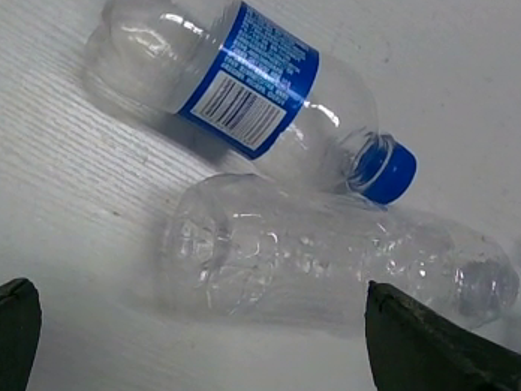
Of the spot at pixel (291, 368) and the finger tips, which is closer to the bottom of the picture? The spot at pixel (291, 368).
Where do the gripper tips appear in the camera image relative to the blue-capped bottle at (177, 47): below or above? Below.
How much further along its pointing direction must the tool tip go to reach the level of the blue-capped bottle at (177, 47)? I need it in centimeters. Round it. 12 centimeters.
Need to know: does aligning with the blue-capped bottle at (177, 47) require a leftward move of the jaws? Yes.
